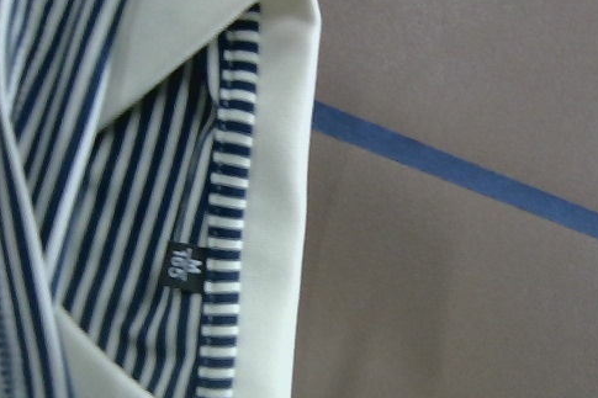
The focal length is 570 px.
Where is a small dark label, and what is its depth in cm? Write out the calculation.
Pixel: (186, 260)
Edge pixels: (180, 289), (189, 245)
Size in the image = √((189 − 180)² + (289 − 245)²) = 45 px
Physical size ≈ 1.4 cm
Depth = focal length × physical size / size in the image = 570 × 1.4 / 45 = 17.7 cm
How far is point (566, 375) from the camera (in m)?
0.230
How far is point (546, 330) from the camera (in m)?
0.227
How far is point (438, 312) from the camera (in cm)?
21.3
